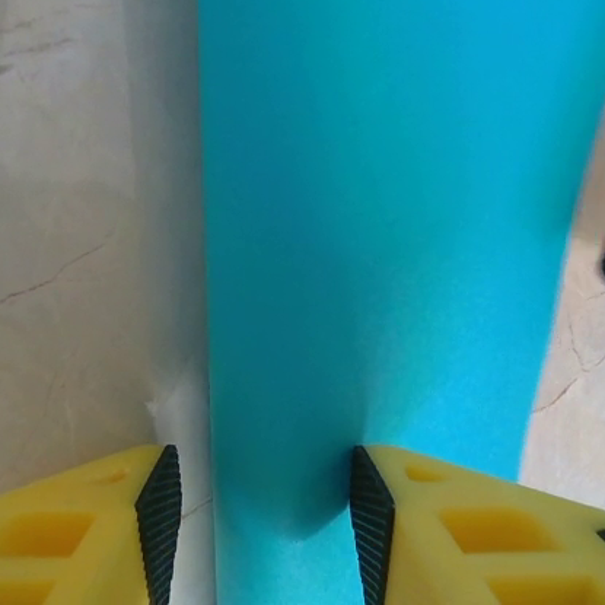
Q: What is the two-direction offset between the gripper axis and the blue sheet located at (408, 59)? In inches, please.
A: right: 0.9 inches and up: 2.4 inches
Q: Estimate how much forward motion is left before the fingertips draw level with the blue sheet. In inches, please.
A: 0.9 inches
